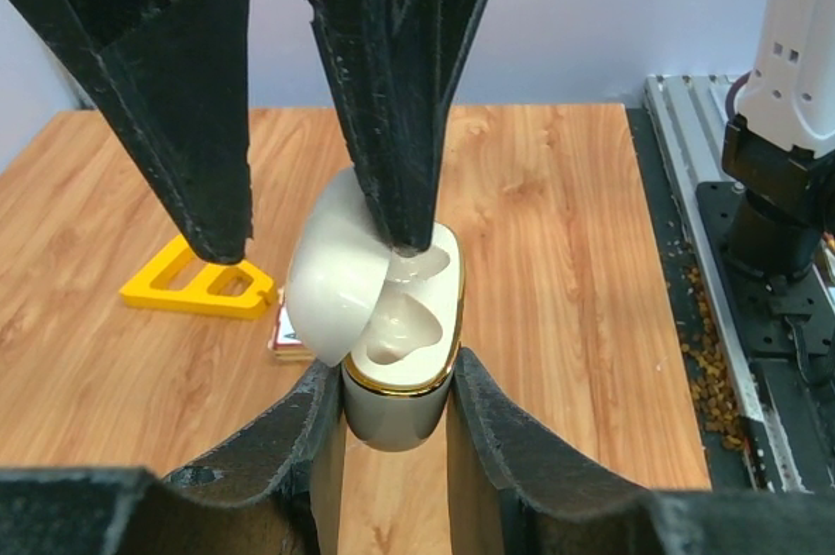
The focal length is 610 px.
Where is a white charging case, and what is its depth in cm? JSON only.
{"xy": [371, 300], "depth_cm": 10.9}
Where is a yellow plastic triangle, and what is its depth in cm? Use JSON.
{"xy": [147, 293], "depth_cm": 52.3}
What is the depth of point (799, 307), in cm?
45.6
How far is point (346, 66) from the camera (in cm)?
9.3
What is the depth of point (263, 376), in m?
0.470
